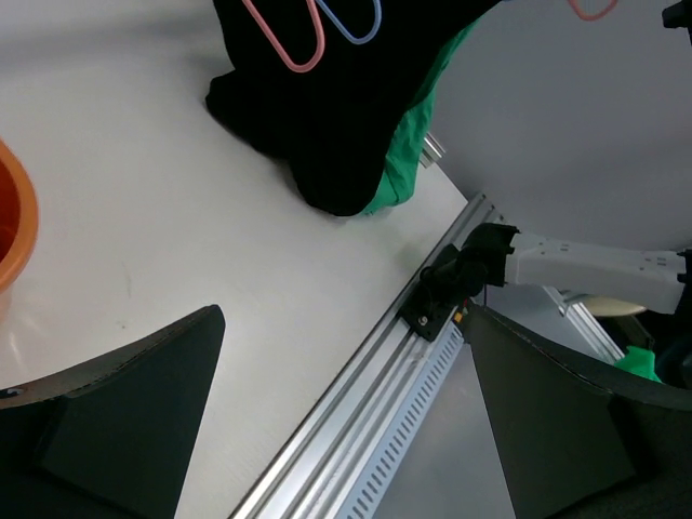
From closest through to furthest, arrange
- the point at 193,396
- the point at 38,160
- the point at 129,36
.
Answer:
the point at 193,396 < the point at 38,160 < the point at 129,36

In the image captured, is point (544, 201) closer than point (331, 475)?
No

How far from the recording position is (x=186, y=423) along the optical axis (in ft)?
0.39

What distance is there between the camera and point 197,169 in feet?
1.73

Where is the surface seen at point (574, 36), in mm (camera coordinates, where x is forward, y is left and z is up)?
(649, -351, 356)

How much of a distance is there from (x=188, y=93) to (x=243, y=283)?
275 millimetres

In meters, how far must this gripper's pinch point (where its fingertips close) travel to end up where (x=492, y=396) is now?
0.06

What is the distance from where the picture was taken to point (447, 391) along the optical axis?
611 millimetres

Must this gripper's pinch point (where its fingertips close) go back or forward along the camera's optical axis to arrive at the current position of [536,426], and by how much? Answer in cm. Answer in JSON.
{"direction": "back", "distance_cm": 5.3}

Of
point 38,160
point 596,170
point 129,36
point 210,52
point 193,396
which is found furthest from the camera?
point 596,170

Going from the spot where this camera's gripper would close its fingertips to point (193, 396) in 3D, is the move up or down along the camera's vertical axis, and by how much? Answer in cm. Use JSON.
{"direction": "down", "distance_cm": 2.1}

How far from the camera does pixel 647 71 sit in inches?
24.70

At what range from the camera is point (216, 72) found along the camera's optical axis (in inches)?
23.81

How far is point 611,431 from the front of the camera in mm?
69

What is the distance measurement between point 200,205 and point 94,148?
12.5cm

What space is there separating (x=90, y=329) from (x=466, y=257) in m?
0.46

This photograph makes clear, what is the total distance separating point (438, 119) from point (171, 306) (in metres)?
0.64

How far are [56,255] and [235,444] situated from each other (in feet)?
0.83

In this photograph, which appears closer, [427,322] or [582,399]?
[582,399]

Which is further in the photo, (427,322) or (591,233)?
(591,233)

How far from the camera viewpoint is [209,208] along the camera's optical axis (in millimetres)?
514

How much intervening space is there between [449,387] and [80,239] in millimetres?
502

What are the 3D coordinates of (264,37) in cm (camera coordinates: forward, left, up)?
(53.8, 10.7, 29.3)

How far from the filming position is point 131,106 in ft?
1.67

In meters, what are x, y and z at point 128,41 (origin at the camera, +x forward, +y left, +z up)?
(0.541, 0.284, 0.290)

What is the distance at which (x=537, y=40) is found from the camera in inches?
26.71

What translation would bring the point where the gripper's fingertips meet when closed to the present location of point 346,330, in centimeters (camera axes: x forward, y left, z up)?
(40.8, 0.0, -6.7)
